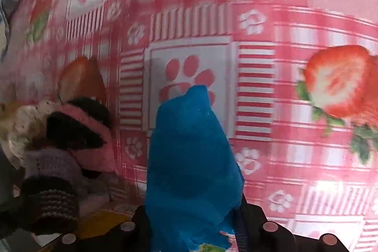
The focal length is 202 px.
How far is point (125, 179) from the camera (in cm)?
18.1
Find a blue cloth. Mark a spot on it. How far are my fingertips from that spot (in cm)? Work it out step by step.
Where the fingertips would meet: pixel (198, 194), depth ≈ 12.9 cm
Blue cloth: pixel (194, 162), depth ≈ 8.6 cm
Forward = object depth - fingertip depth = 8.6 - 12.9 = -4.3 cm
Right of the fingertips ≈ -0.2 cm
Down from the fingertips ≈ -2.6 cm
Straight-line distance = sqrt(forward^2 + right^2 + down^2) = sqrt((-4.3)^2 + (-0.2)^2 + (-2.6)^2) = 5.0 cm
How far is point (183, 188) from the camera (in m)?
0.083
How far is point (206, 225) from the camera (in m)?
0.082
